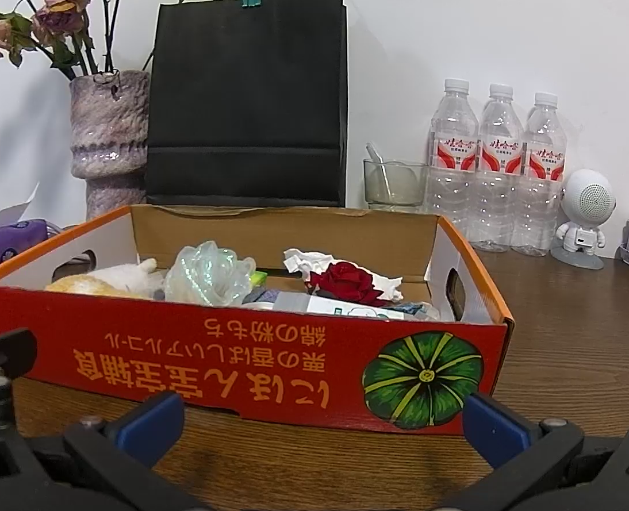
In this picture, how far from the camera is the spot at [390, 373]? The spot at [390, 373] sits about 7.8 in away.
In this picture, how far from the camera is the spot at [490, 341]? The spot at [490, 341] sits about 7.4 in away.
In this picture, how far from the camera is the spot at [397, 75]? The spot at [397, 75] sits about 22.2 in away.
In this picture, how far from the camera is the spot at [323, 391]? The spot at [323, 391] sits about 8.2 in away.
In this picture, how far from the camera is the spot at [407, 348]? The spot at [407, 348] sits about 7.6 in away.
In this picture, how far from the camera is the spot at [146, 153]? The spot at [146, 153] sits about 22.7 in away.
